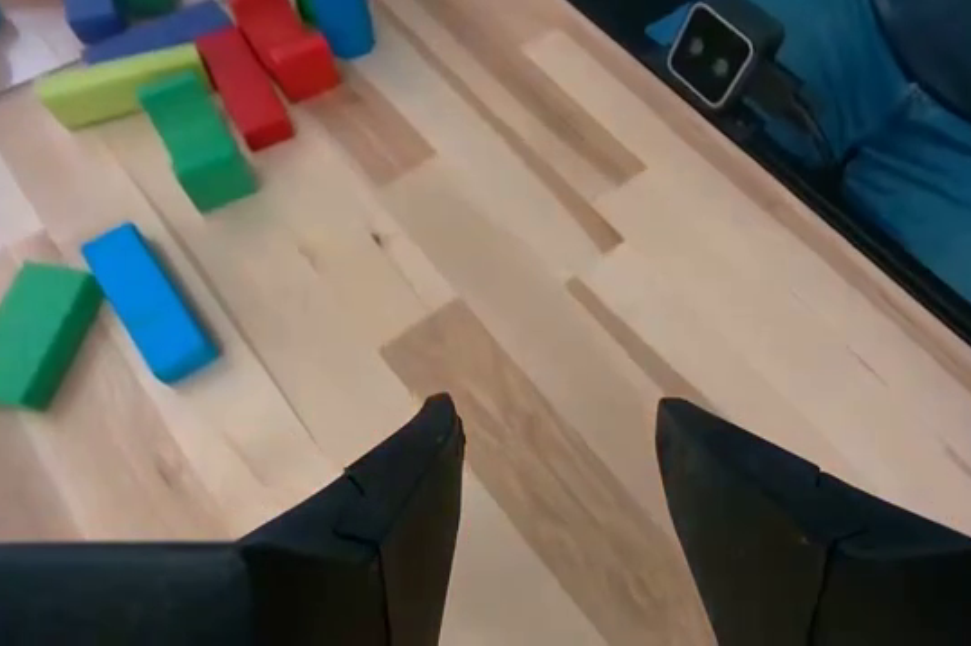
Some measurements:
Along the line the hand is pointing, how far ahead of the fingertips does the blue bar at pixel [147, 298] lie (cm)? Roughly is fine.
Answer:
14 centimetres
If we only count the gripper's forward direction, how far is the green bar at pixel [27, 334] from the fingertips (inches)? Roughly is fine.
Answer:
5 inches
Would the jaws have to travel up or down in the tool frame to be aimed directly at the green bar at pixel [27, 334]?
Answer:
Down
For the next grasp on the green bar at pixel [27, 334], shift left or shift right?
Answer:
Left
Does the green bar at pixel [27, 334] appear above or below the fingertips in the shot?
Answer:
Above
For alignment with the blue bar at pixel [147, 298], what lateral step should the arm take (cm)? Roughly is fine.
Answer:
16 centimetres left
